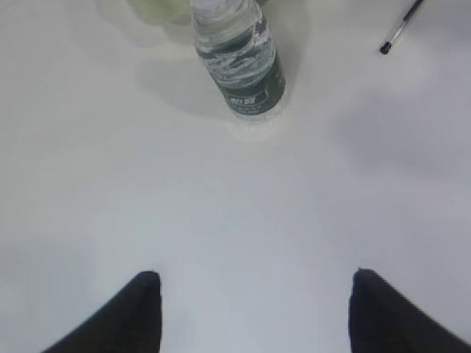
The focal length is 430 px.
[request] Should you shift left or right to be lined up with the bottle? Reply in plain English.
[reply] The bottle is positioned to the gripper's left.
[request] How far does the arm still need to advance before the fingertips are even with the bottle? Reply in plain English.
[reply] For the fingertips to be even with the bottle, the arm must advance 219 millimetres.
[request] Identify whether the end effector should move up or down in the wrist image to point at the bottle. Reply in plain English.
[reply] In the wrist camera image, pointing straight at the bottle requires the gripper to move up.
